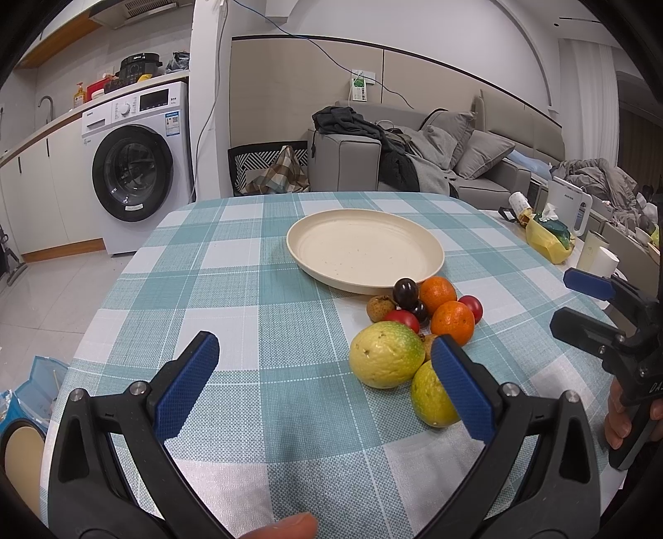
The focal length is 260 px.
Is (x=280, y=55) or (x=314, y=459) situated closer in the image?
(x=314, y=459)

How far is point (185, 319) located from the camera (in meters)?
0.219

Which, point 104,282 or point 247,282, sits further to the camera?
point 104,282

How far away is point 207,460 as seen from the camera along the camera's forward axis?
0.365ft

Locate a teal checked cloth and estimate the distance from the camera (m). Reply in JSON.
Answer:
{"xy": [231, 291], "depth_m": 0.259}

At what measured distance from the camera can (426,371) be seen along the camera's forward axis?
13.8 centimetres

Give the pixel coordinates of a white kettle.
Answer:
[574,208]

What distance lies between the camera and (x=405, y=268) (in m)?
0.302

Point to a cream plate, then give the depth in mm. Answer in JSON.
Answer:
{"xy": [364, 248], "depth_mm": 336}

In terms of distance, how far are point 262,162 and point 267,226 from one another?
131.3cm

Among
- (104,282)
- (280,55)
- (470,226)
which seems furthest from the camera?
(280,55)

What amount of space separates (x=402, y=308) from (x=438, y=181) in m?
1.044

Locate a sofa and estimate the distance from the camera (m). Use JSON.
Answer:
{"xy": [456, 166], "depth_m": 1.318}

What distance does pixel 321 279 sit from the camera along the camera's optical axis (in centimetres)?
24.8

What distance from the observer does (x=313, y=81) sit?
1348 millimetres

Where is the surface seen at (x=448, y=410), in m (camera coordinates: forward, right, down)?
(0.116, 0.072, 0.087)

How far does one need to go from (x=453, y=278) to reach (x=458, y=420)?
20.4cm

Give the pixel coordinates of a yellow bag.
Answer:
(547, 239)

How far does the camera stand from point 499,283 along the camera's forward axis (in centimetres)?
28.2

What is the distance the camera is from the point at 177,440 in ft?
0.389

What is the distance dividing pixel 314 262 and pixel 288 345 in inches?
4.85

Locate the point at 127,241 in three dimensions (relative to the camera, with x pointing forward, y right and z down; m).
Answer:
(1.063, -1.049, -0.101)
